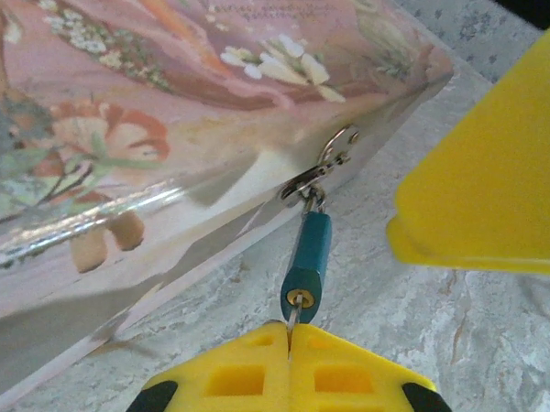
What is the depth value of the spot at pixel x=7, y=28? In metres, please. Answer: ~0.07 metres
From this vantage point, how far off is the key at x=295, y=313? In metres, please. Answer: ~0.09 metres
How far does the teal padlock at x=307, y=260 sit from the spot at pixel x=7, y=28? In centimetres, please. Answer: ~8 centimetres
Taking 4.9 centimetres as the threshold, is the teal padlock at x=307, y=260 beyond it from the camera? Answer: yes
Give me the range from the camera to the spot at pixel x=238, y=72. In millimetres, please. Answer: ~92 millimetres
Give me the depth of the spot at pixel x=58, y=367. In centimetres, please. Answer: ~11 centimetres
